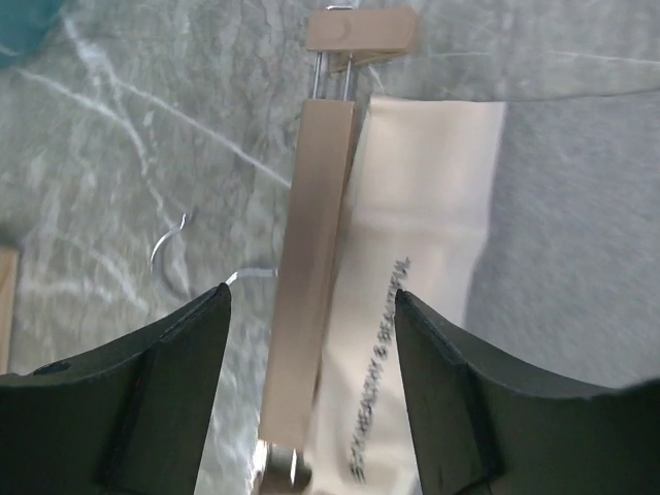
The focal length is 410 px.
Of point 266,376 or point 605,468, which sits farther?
point 266,376

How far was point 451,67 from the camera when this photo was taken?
0.229 meters

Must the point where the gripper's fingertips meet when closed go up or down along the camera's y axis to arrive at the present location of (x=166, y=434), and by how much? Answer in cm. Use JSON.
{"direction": "down", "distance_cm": 2.5}

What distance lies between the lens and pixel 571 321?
222 mm

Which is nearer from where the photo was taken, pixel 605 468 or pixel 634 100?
pixel 605 468

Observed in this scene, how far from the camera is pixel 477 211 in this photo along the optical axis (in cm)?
22.7

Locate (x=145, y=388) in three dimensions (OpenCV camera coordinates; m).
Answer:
(-0.038, 0.029, 0.083)

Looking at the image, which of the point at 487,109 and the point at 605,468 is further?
the point at 487,109

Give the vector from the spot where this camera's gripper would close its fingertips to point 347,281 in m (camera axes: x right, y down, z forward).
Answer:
(0.016, 0.000, 0.082)

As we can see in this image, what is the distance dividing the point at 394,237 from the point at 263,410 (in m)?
0.125

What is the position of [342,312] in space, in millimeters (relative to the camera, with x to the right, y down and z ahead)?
(8, 36, 231)

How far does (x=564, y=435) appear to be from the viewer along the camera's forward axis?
0.159 feet

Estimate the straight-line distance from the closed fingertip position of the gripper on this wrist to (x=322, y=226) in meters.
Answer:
0.077

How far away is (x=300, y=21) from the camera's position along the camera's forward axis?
23.4 cm

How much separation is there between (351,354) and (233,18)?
8.20 inches

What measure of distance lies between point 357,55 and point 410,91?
0.038 meters

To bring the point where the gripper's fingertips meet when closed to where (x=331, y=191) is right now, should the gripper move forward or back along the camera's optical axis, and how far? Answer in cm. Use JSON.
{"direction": "forward", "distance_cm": 6.7}

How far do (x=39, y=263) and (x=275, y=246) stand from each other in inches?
5.71

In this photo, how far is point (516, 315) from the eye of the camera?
0.224 metres

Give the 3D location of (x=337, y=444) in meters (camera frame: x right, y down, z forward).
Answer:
(0.005, 0.112, 0.230)

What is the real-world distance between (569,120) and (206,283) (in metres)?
0.227

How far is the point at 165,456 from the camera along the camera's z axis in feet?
0.305

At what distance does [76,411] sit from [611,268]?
9.97 inches

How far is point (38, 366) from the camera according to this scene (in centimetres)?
24.1

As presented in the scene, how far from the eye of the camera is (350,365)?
230mm
